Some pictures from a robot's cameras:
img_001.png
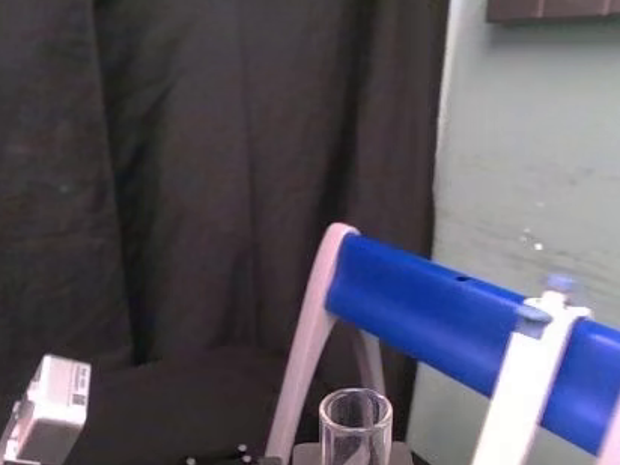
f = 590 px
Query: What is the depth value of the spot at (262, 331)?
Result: 0.939 metres.
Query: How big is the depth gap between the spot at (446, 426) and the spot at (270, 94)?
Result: 0.279 metres.
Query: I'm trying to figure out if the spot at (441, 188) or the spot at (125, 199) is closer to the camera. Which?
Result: The spot at (125, 199).
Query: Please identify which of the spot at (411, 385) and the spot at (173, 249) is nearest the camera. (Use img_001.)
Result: The spot at (173, 249).
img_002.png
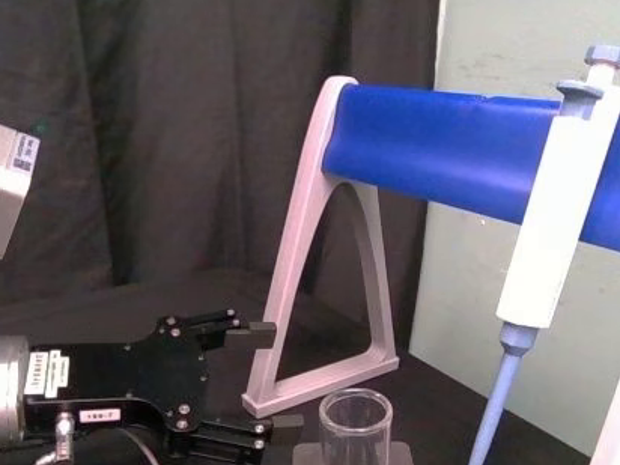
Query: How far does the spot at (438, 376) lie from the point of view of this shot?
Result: 0.588 metres.
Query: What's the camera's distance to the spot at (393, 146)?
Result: 0.418 metres.
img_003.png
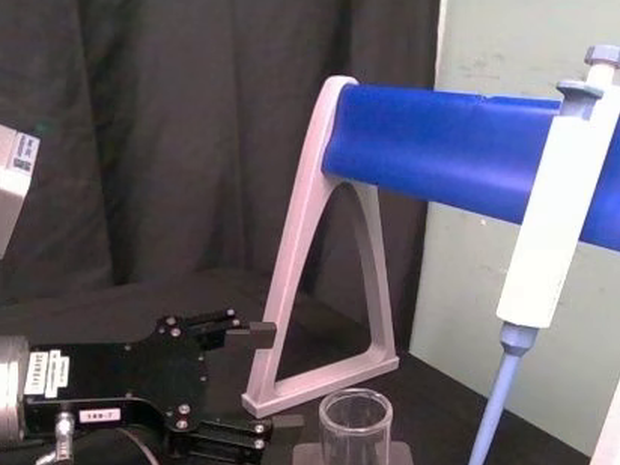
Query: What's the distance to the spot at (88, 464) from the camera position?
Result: 0.436 metres.
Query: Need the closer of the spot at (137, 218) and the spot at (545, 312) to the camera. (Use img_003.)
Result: The spot at (545, 312).
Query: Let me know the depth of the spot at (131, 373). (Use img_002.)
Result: 0.335 metres.
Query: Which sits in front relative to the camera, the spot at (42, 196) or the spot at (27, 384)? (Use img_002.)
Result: The spot at (27, 384).
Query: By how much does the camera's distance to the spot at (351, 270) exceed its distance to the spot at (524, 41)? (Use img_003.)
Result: 0.203 metres.
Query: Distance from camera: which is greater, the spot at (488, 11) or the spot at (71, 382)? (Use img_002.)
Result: The spot at (488, 11).
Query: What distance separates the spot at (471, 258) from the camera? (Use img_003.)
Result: 0.955 metres.
